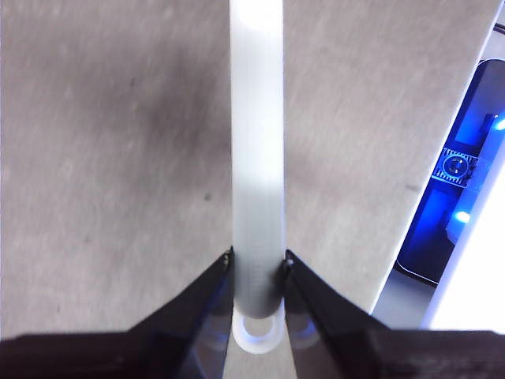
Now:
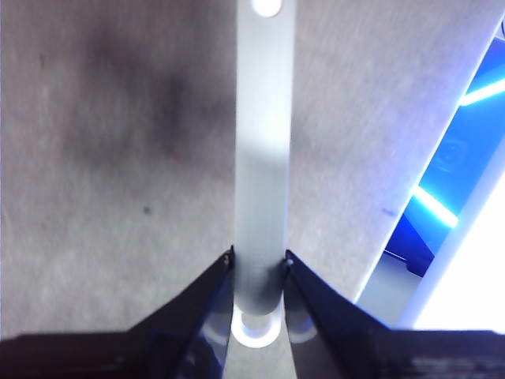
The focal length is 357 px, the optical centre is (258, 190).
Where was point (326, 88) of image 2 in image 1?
[349, 87]
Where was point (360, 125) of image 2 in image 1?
[381, 114]
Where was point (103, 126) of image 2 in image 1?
[172, 131]
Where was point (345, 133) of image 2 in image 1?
[368, 121]
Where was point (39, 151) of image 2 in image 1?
[122, 153]
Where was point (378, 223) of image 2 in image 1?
[403, 198]
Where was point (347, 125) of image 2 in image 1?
[369, 115]
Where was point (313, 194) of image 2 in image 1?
[343, 175]
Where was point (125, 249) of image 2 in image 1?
[186, 231]
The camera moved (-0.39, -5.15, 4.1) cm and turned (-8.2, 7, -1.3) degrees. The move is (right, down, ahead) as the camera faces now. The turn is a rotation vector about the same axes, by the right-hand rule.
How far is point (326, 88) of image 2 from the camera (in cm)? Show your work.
Match in image 1: (349, 87)
Lens distortion: small
With the camera's turn undone = (349, 87) rotated by (8.2, -7, 1.3) degrees = (310, 34)
Parallax in y = 34 - 88 = -54 px
Pixels from centre = 34 - 190 = -156 px
Depth = (focal length * move down - pixels from centre * move ahead) / parallax = (357 * (-5.15) - (-156) * 4.1) / (-54) = (-1838.55 - (-639.6)) / (-54) = -1198.95 / (-54) = 22.2 cm
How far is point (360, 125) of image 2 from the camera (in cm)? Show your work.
Match in image 1: (381, 114)
Lens distortion: small
With the camera's turn undone = (381, 114) rotated by (8.2, -7, 1.3) degrees = (340, 65)
Parallax in y = 65 - 125 = -60 px
Pixels from centre = 65 - 190 = -125 px
Depth = (focal length * move down - pixels from centre * move ahead) / parallax = (357 * (-5.15) - (-125) * 4.1) / (-60) = (-1838.55 - (-512.5)) / (-60) = -1326.05 / (-60) = 22.1 cm
